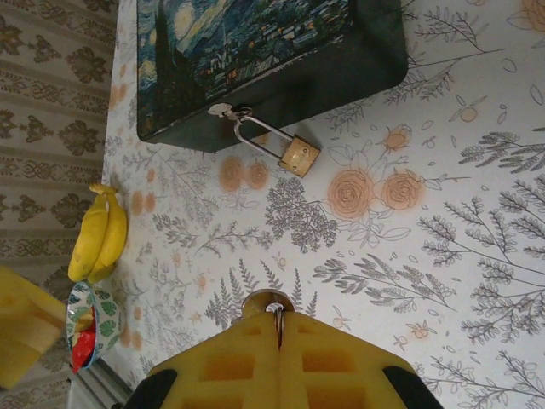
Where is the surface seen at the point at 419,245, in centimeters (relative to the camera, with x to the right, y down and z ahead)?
(10.0, 2.9, 22.8)

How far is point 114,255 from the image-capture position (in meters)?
0.516

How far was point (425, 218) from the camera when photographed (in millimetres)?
227

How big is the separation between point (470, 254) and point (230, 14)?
23.5cm

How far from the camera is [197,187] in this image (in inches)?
15.87

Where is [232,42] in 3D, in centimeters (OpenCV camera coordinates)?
(-3.1, -11.8, 24.0)

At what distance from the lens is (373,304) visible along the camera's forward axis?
24.8 centimetres

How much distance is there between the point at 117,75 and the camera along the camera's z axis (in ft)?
1.906

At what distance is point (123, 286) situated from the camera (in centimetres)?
52.0

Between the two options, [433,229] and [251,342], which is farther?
[433,229]

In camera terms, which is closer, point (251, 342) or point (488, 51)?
point (251, 342)

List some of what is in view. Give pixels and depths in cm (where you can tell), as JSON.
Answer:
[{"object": "padlock", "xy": [300, 155], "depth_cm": 27.9}, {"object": "box", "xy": [256, 43], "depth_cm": 22.3}, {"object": "key", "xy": [268, 302]}]

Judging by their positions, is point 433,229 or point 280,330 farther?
point 433,229

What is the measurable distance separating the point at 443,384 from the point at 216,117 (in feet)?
0.837

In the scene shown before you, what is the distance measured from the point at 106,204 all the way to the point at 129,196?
0.035 metres

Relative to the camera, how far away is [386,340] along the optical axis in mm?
240

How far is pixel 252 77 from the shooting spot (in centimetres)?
22.4

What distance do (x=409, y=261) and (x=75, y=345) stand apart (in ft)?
1.537
